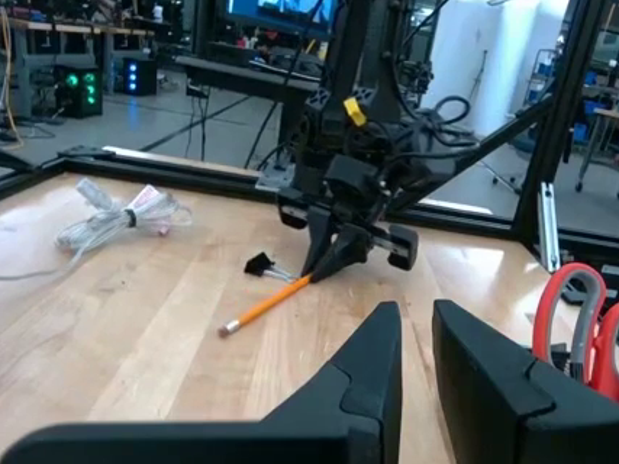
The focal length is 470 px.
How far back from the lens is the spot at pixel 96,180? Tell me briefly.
The spot at pixel 96,180 sits about 0.722 meters away.
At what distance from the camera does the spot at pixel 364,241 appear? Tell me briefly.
The spot at pixel 364,241 sits about 0.542 meters away.
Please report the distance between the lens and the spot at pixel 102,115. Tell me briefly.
The camera is 5.058 meters from the spot at pixel 102,115.
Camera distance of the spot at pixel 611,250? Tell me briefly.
Roughly 0.731 meters from the viewpoint.
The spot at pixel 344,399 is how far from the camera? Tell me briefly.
Looks like 0.063 meters.
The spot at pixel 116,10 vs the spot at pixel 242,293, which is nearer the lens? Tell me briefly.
The spot at pixel 242,293 is closer to the camera.
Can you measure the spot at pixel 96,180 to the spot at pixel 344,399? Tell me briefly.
I get 0.736 meters.
